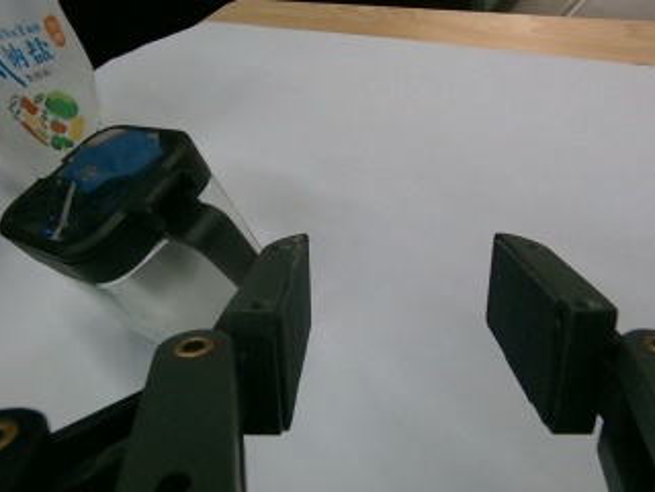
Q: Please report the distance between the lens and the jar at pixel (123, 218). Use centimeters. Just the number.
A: 17
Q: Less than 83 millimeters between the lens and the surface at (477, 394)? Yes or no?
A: No.
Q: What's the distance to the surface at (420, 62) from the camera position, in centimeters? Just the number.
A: 35
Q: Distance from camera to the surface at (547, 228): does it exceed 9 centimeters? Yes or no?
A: Yes.
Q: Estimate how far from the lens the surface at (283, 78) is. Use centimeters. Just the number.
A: 40
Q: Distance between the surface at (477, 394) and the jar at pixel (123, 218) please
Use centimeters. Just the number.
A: 15
